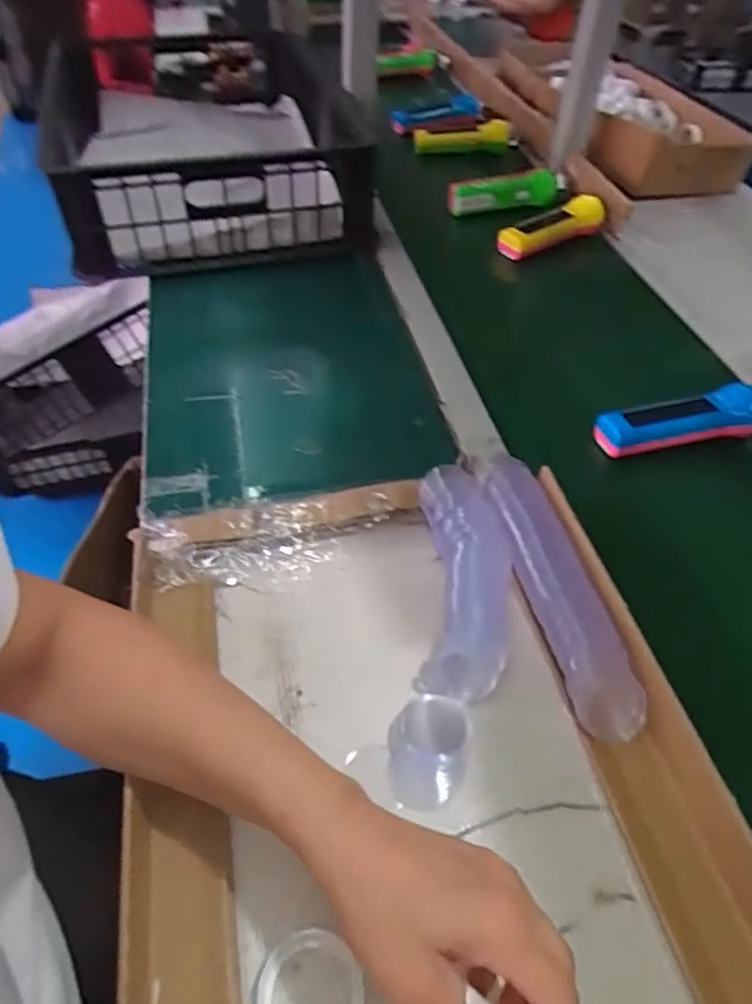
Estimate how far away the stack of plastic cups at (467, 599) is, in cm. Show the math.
Edge pixels: (466, 470), (458, 701)
Physical size ≈ 17.8 cm
Size in pixels = √((466 − 458)² + (701 − 470)²) = 231 px
Focal length ≈ 650 px
Depth = focal length × physical size ÷ size in pixels = 650 × 17.8 ÷ 231 = 50.1 cm
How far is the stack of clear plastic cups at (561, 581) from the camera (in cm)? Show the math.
Edge pixels: (498, 455), (627, 742)
Physical size ≈ 23.8 cm
Size in pixels = √((627 − 498)² + (742 − 455)²) = 315 px
Depth = focal length × physical size ÷ size in pixels = 650 × 23.8 ÷ 315 = 49.1 cm
